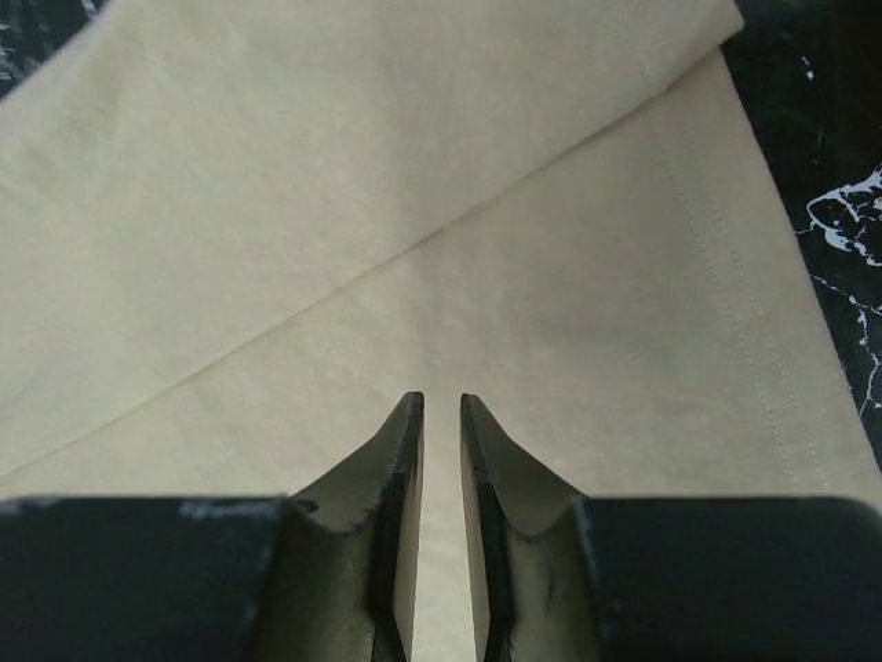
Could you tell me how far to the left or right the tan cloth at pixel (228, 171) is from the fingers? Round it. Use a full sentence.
The off-center distance of the tan cloth at pixel (228, 171) from the gripper centerline is 7 cm left.
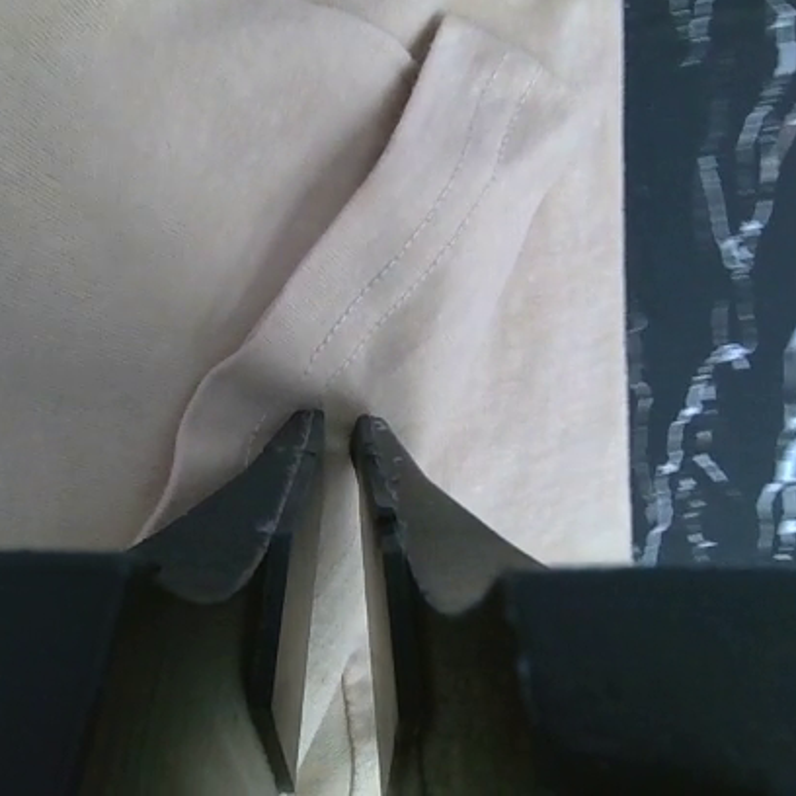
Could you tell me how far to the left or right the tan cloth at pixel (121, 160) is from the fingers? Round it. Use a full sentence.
The off-center distance of the tan cloth at pixel (121, 160) from the gripper centerline is 4 cm left.
